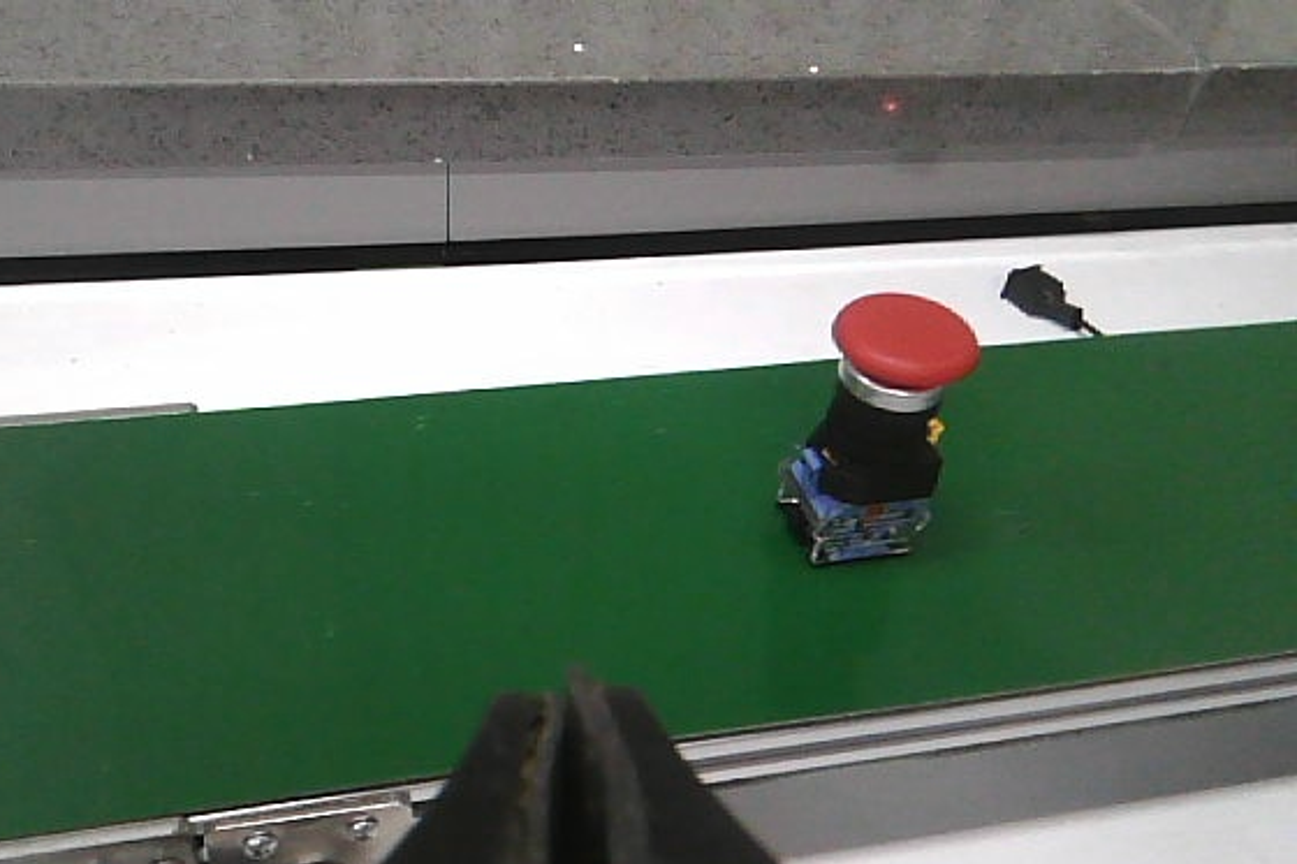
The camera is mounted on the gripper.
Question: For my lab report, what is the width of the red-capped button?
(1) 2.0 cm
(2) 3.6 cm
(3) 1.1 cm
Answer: 2

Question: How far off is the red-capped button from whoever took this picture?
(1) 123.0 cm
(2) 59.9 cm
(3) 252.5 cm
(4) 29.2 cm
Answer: 4

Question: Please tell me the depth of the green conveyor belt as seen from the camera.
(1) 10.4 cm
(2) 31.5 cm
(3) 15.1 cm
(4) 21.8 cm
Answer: 2

